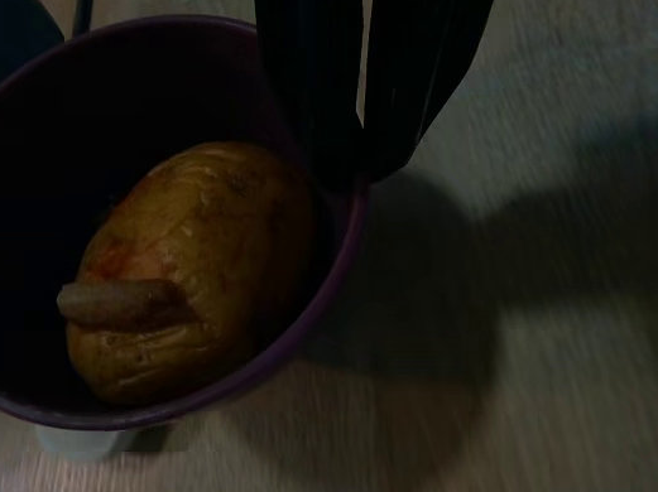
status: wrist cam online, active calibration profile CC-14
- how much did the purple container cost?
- I can't tell its price from a photo.
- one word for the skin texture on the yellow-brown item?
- wrinkled
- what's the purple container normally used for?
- holding food or small items
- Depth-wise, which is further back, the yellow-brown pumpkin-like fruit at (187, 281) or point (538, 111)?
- point (538, 111)
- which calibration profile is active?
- The active calibration profile is CC-14.
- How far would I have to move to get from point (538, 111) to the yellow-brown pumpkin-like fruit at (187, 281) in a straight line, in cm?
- 10 cm
